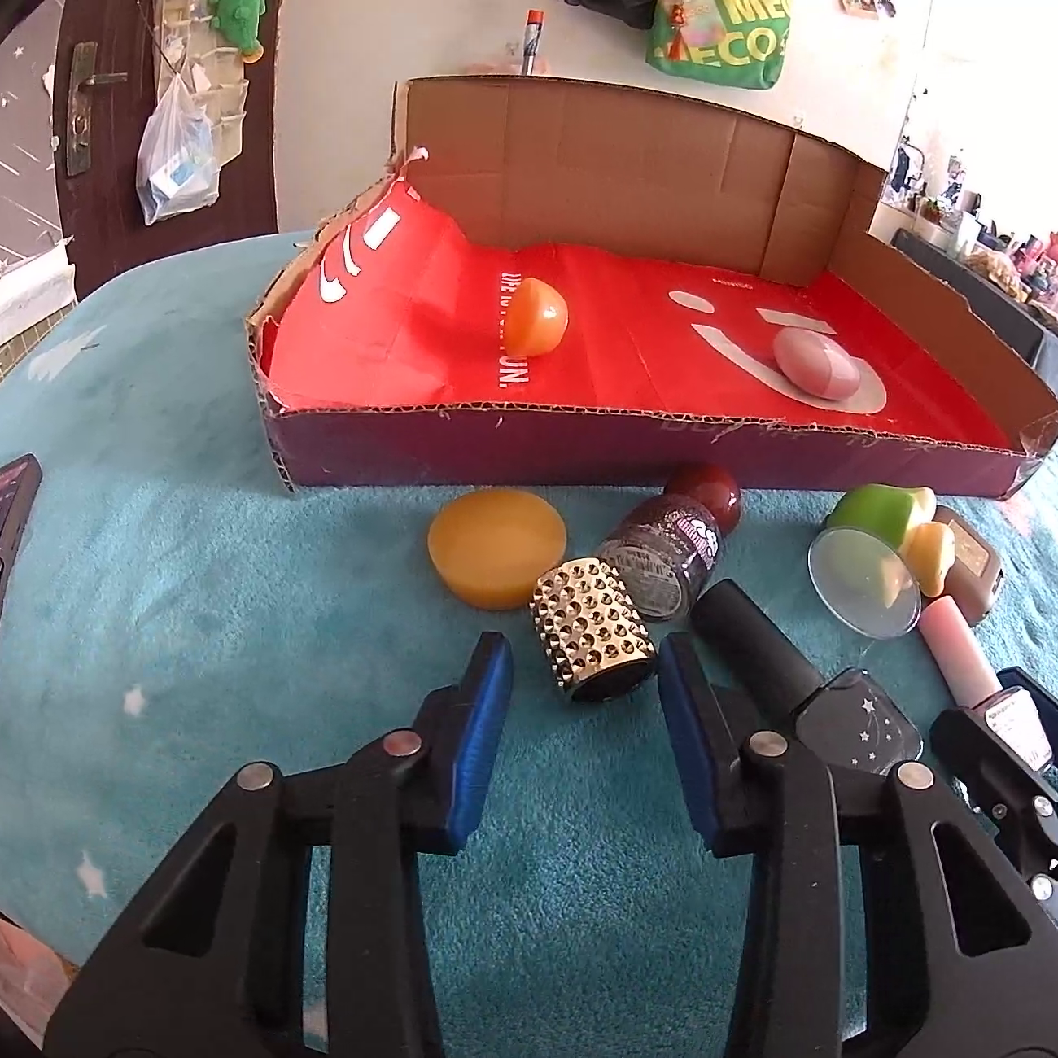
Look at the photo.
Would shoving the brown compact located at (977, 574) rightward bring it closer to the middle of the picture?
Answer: no
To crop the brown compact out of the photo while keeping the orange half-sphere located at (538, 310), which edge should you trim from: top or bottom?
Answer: bottom
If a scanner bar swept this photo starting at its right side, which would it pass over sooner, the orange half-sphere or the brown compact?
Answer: the brown compact
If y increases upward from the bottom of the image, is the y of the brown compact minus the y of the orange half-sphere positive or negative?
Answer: negative
